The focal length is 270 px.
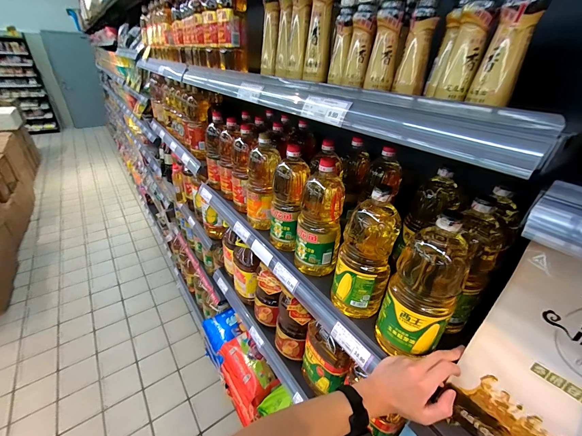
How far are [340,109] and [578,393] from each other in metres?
0.484

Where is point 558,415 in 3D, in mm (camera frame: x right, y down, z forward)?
(354, 261, 354)

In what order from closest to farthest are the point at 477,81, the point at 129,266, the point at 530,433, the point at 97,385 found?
the point at 477,81 → the point at 530,433 → the point at 97,385 → the point at 129,266

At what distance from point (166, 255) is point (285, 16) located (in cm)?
232.3

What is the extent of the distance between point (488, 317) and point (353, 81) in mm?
431

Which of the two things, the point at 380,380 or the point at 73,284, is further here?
the point at 73,284

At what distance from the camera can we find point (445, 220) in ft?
1.294

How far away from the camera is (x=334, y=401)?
413 millimetres

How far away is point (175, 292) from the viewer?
215.3 centimetres

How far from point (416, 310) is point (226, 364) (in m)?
1.034

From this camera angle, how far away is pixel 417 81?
404mm

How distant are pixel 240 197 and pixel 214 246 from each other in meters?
0.516

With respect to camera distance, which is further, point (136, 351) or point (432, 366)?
point (136, 351)

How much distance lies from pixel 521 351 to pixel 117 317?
7.522 ft

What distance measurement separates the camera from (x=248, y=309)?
3.724 feet

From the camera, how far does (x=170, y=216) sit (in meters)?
2.084

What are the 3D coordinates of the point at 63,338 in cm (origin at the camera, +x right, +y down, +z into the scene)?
(-151.5, 80.3, 177.9)

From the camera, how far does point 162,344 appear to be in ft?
5.875

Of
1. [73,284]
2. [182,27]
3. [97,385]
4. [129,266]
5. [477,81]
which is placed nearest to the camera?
[477,81]

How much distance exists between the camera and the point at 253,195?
0.801m

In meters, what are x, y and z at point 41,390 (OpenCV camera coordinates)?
(-1.414, 0.979, 1.511)

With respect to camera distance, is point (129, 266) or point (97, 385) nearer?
point (97, 385)

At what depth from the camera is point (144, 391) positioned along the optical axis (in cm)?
155.3
